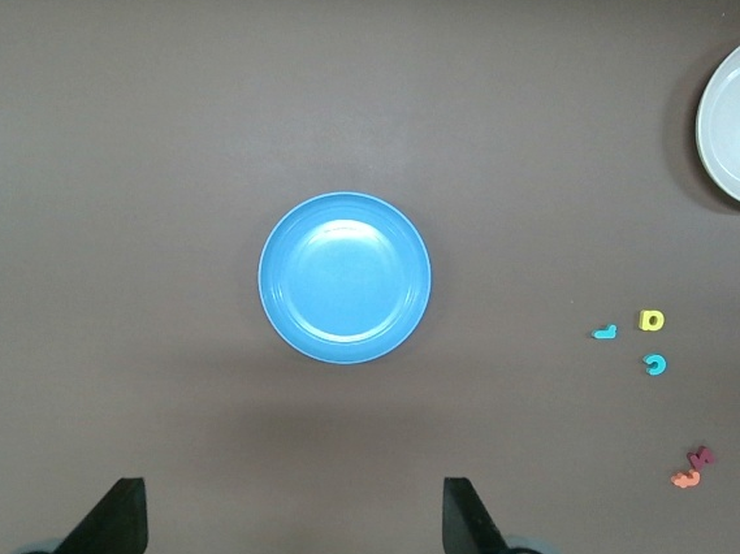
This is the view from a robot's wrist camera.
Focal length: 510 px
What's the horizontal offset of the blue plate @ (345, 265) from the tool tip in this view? 3.0 centimeters right
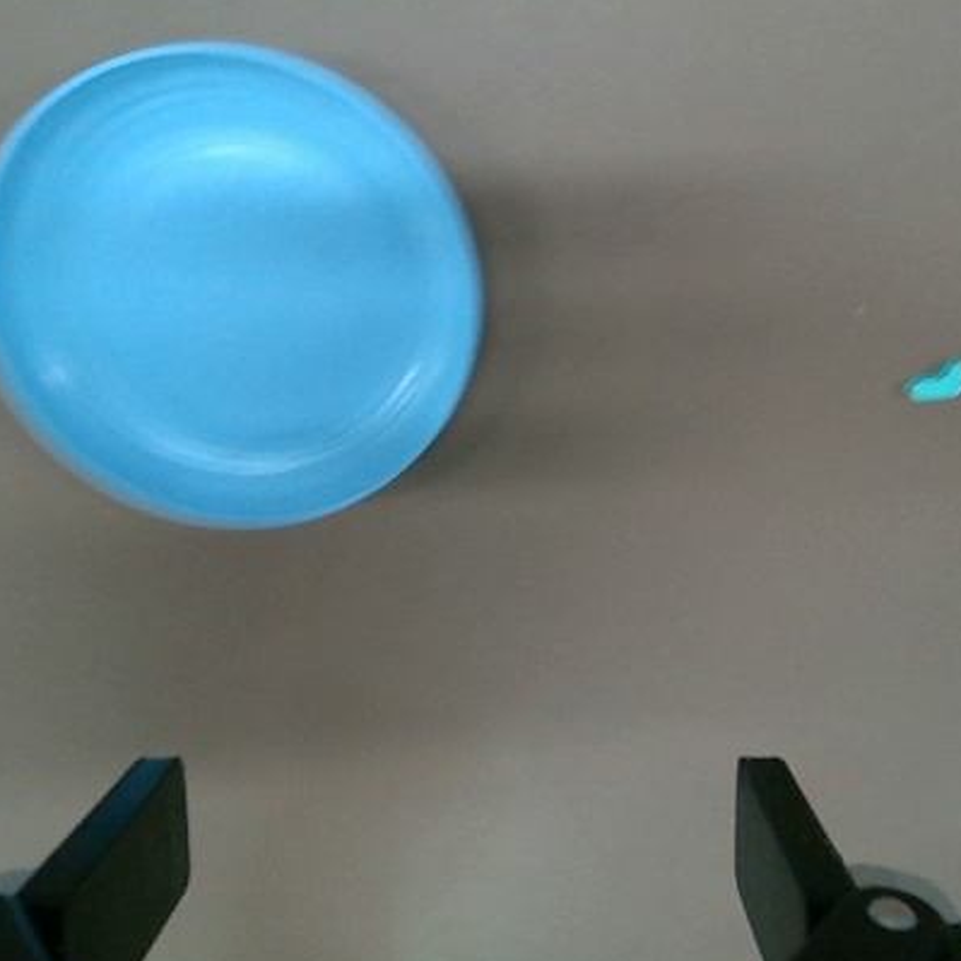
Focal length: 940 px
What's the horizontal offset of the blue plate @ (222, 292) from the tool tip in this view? 11.5 centimeters left
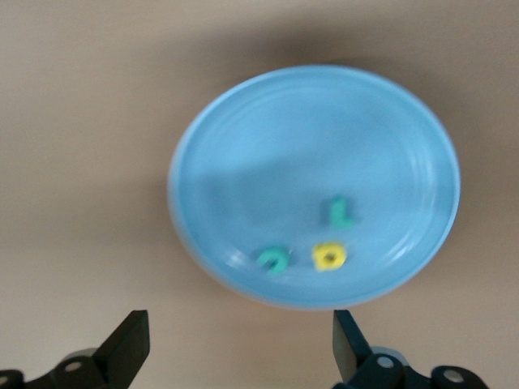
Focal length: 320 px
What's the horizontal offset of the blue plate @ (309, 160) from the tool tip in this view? 4.3 centimeters right
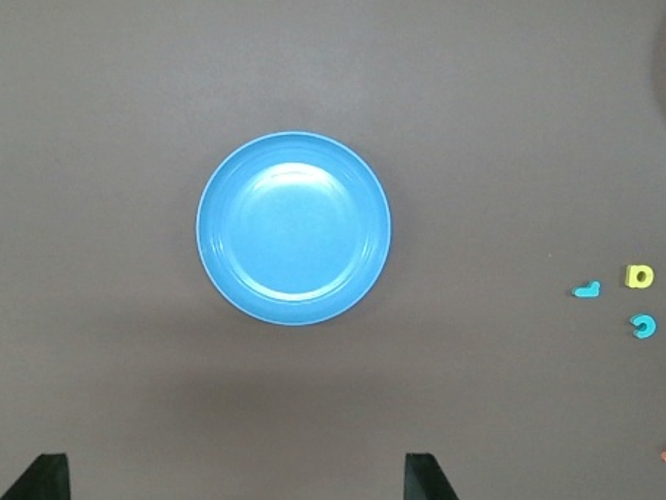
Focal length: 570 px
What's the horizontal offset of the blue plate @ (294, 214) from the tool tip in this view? 3.0 centimeters right
